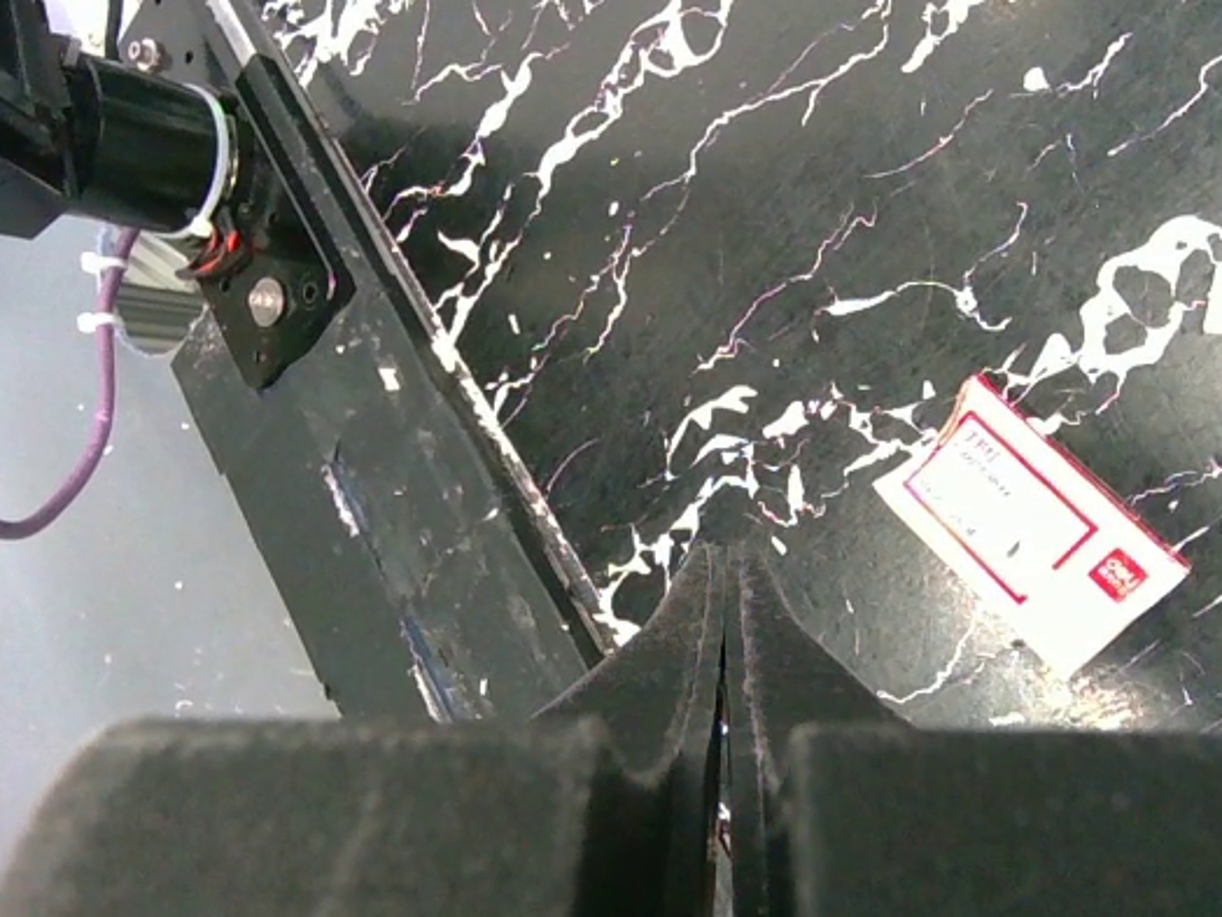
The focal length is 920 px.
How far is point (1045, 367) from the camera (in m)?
0.231
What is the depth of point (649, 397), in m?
0.289
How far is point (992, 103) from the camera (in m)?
0.238
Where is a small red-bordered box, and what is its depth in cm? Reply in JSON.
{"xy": [1057, 556], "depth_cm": 21.7}
